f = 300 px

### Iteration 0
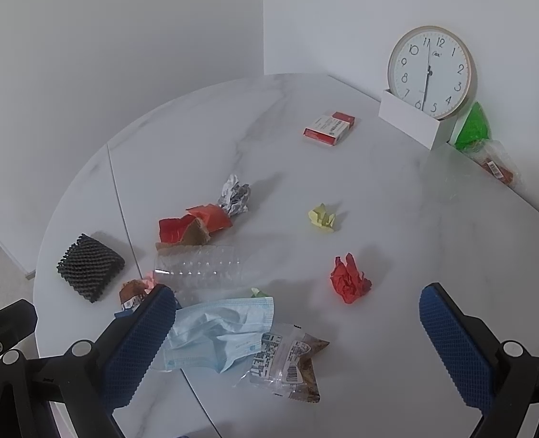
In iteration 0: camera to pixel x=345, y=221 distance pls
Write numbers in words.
fifty-two centimetres


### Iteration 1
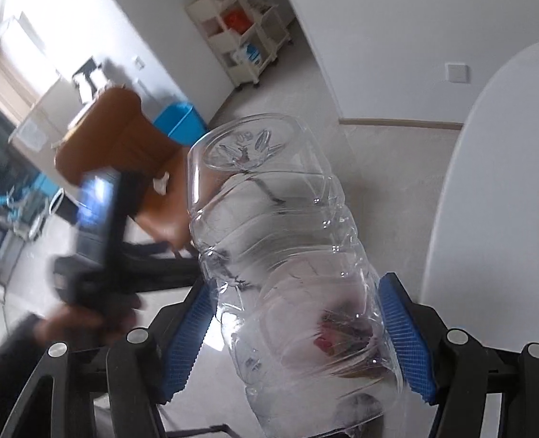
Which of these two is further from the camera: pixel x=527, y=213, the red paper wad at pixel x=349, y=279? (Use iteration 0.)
pixel x=527, y=213

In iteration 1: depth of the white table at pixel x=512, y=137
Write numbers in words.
twenty-seven centimetres

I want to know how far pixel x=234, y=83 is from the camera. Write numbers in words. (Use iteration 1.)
two hundred twenty-three centimetres

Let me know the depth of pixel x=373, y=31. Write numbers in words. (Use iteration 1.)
ninety-five centimetres

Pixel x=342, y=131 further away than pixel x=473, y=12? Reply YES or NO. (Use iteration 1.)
YES

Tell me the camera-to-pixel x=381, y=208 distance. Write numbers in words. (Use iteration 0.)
fifty-three centimetres

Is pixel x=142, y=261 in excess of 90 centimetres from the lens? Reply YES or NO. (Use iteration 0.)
NO

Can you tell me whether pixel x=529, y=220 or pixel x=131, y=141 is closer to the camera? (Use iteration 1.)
pixel x=529, y=220

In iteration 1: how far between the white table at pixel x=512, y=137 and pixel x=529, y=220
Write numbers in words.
twelve centimetres

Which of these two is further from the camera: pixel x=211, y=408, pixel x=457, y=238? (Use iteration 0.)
pixel x=457, y=238

